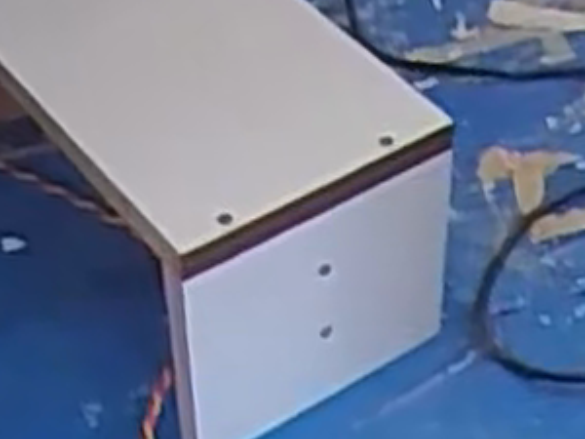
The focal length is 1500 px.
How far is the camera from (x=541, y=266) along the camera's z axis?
97.3cm

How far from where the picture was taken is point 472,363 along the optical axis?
917mm

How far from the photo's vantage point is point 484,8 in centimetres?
114.3

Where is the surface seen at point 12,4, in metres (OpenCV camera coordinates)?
(-0.185, -0.143, 1.007)

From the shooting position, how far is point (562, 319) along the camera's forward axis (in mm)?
946

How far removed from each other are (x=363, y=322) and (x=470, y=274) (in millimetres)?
110

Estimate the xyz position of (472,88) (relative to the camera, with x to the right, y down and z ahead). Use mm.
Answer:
(132, -96, 1094)

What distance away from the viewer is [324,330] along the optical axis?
872mm

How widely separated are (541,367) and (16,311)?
0.330 meters

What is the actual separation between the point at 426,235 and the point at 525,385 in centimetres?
11.7

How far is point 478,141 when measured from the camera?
3.547 feet

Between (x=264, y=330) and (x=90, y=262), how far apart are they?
0.582 ft

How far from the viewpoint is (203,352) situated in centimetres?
82.4

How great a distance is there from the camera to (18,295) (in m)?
0.970

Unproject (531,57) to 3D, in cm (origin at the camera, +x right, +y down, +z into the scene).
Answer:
(17.6, -12.0, 109.6)

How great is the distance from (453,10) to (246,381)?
41.4 cm

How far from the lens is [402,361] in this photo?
2.954ft
